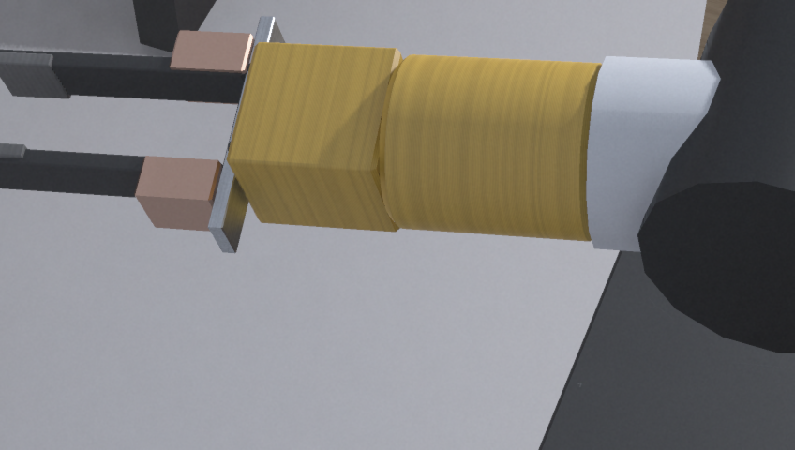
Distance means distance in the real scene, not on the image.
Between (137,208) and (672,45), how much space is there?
0.67 m

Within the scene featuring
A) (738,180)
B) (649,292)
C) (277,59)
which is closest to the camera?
(738,180)

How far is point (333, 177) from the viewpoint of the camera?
2.359 feet

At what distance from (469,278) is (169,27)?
48.6cm

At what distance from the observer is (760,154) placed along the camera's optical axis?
65.0 centimetres

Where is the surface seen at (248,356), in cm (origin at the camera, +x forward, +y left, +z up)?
(215.0, 15.9, -14.1)

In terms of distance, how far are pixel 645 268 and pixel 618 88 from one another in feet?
0.21

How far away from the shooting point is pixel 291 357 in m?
2.15

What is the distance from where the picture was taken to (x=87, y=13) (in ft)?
8.07

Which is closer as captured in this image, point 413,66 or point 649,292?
point 413,66

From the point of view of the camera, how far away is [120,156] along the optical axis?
2.457ft

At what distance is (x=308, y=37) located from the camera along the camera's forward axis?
242.9 centimetres

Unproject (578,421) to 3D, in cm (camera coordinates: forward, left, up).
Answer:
(104.4, -9.4, -10.2)

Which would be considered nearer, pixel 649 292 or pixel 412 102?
pixel 412 102

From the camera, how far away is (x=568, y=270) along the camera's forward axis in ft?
7.26

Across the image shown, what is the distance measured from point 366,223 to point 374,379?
1393mm

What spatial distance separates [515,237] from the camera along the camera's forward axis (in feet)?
7.36

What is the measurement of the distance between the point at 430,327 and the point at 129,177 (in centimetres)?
143.2

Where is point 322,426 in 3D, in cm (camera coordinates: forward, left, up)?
(209.6, 7.9, -21.0)

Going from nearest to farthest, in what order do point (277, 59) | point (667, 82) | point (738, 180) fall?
point (738, 180) < point (667, 82) < point (277, 59)

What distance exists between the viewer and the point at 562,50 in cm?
241.1

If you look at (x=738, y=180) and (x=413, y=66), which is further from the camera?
(x=413, y=66)

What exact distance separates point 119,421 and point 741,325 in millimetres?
1468
